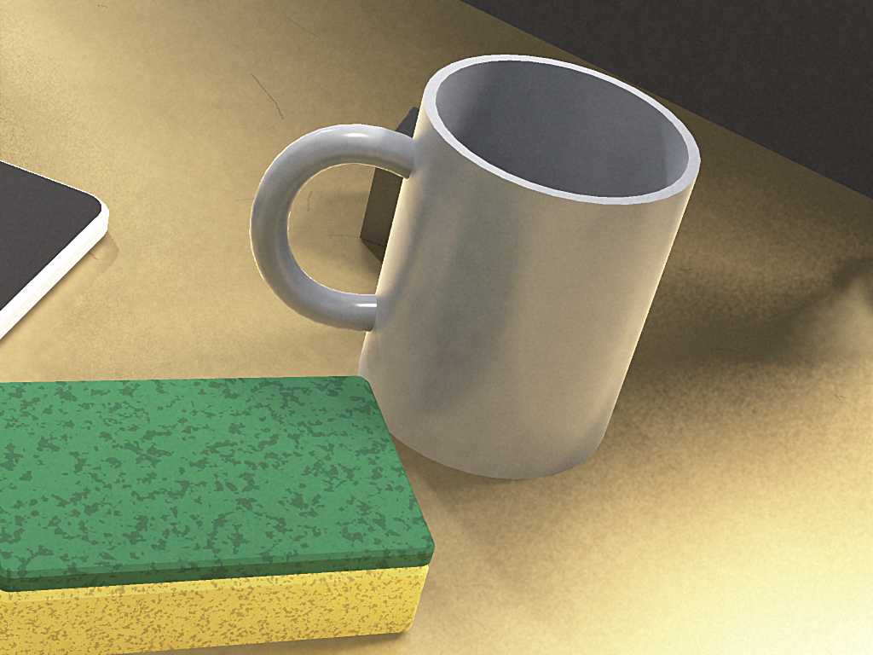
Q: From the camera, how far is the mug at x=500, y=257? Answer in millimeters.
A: The depth is 403 mm.
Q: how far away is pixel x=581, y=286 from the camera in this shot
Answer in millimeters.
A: It's roughly 407 mm from the lens.
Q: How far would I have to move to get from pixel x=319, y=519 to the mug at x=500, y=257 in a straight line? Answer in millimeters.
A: Roughly 78 mm.
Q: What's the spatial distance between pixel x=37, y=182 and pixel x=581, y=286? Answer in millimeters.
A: It comes to 176 mm.
